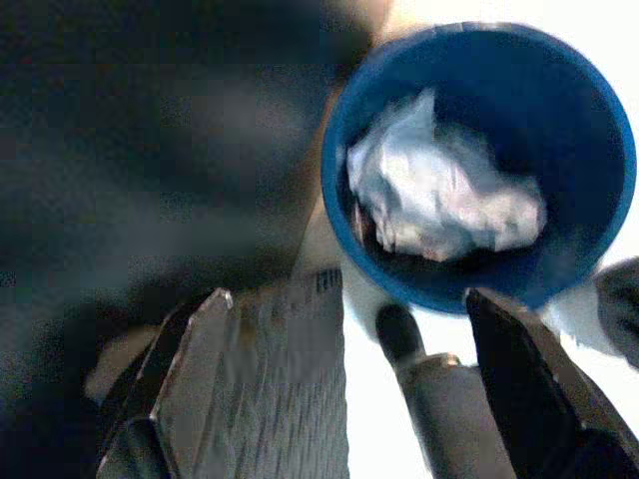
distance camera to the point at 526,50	39.5 cm.
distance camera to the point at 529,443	7.9 cm.
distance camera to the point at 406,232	46.8 cm.
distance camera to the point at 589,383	7.0 cm.
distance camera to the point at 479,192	48.1 cm.
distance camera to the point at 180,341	7.9 cm.
